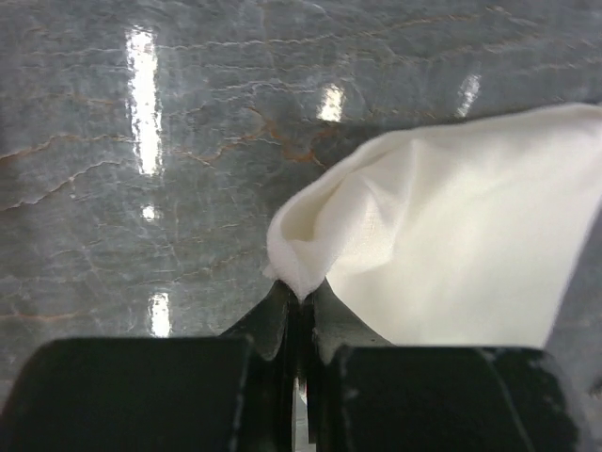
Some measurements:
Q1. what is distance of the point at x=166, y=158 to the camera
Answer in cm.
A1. Close to 18.4 cm.

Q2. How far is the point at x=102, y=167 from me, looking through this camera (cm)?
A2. The depth is 18.1 cm.

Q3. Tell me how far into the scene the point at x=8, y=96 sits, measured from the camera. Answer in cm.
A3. Roughly 16.0 cm.

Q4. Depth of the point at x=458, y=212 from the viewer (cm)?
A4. 21.1 cm or so.

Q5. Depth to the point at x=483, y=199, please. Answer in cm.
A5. 21.1 cm.

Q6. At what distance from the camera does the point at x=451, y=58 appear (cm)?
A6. 18.1 cm.

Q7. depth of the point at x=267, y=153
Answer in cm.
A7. Roughly 19.1 cm from the viewpoint.

